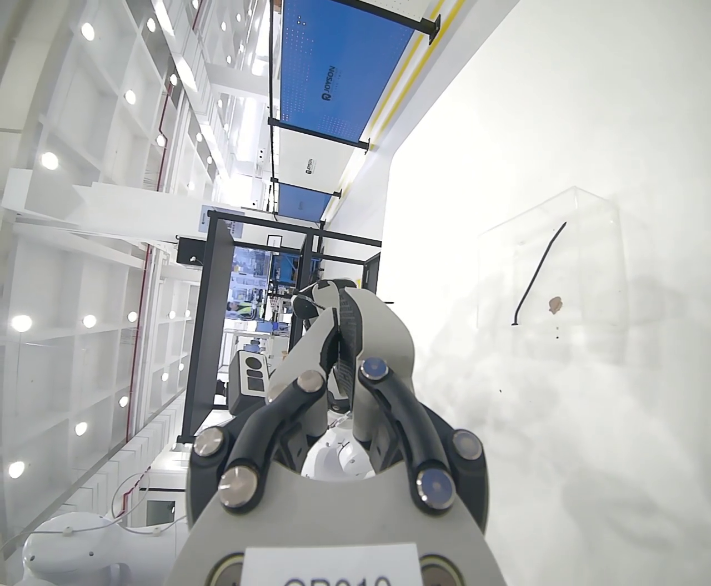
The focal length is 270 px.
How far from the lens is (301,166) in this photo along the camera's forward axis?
10.957ft

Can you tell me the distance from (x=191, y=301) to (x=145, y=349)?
1.192 m

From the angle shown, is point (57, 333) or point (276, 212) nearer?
point (57, 333)

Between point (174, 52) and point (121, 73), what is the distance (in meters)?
0.956

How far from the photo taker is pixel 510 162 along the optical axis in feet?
0.890

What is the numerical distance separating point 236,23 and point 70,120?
3.374 metres

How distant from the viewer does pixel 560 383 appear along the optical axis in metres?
0.203

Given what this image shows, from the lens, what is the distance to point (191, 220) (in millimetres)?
3595

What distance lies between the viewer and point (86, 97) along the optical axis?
2769mm

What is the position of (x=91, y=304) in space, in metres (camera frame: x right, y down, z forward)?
(-3.486, 0.030, 3.500)

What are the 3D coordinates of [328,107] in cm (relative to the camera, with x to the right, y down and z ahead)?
(-17.1, -176.4, 231.1)

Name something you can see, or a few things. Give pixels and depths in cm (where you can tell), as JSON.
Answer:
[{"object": "small brown scrap", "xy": [555, 302], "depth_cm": 21.3}, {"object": "small clear box", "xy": [555, 260]}]

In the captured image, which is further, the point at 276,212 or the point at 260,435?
the point at 276,212

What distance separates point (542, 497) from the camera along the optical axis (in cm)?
20.2

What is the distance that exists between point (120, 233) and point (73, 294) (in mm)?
943

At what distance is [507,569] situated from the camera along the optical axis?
0.719 feet

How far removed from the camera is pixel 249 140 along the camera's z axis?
491.5 cm

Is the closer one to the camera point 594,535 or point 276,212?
point 594,535
